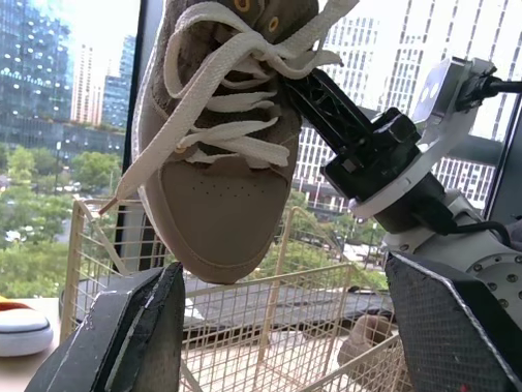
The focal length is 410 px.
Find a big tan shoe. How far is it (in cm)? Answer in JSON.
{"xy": [216, 129], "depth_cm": 19.8}
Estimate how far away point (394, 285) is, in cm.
10.5
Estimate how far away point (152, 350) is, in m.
0.07
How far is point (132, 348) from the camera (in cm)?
6.4
